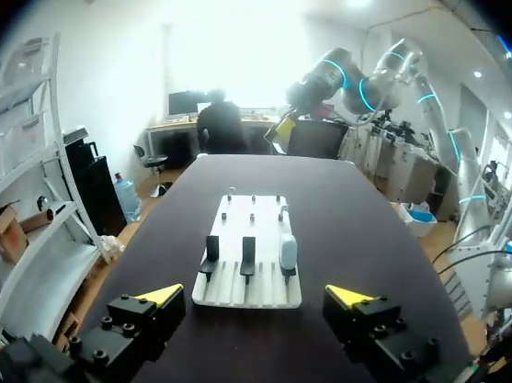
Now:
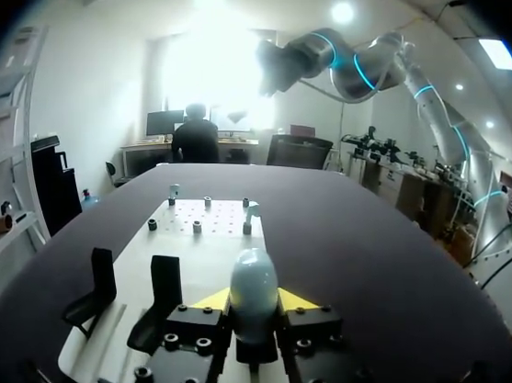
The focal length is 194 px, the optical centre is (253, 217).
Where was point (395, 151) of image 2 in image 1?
[410, 132]
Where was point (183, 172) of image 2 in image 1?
[223, 165]
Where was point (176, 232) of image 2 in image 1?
[238, 220]
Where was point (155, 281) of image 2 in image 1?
[244, 251]
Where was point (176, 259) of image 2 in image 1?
[254, 238]
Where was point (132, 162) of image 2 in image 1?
[157, 141]
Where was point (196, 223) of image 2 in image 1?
[251, 215]
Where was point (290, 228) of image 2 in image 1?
[306, 216]
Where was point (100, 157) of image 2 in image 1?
[127, 141]
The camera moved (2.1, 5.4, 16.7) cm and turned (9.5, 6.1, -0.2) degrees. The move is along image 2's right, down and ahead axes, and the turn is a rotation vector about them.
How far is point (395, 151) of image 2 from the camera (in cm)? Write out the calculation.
Same point in image 1: (410, 132)
Lens distortion: too large to triangulate
Depth by eye ≈ 148.3 cm
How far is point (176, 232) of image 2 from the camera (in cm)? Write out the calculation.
Same point in image 1: (238, 220)
Lens distortion: too large to triangulate
Depth by eye ≈ 21.9 cm
